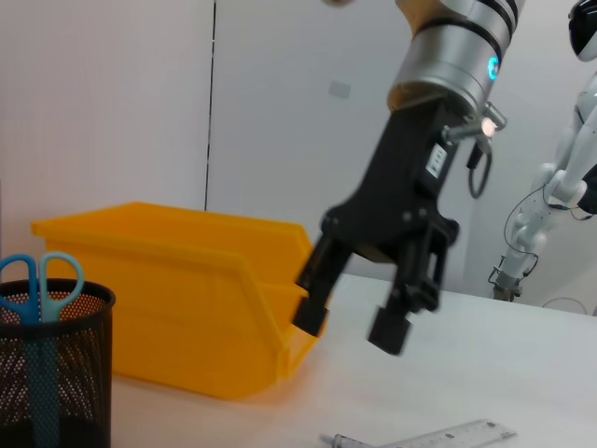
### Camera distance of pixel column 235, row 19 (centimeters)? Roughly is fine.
84

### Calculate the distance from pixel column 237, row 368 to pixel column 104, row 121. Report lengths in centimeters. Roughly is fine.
35

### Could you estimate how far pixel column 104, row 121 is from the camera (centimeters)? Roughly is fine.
64

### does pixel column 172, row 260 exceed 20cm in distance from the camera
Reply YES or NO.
YES

